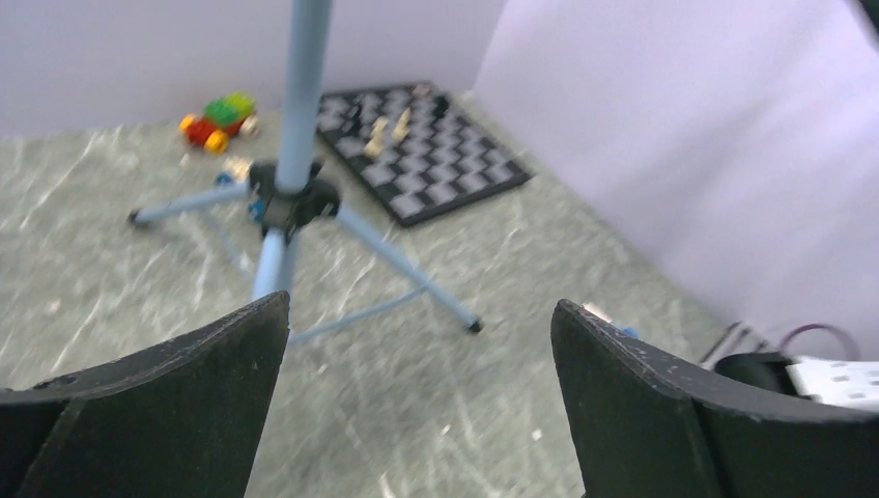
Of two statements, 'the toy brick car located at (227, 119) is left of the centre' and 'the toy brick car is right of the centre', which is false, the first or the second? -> the second
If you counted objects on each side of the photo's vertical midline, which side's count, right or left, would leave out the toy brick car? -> right
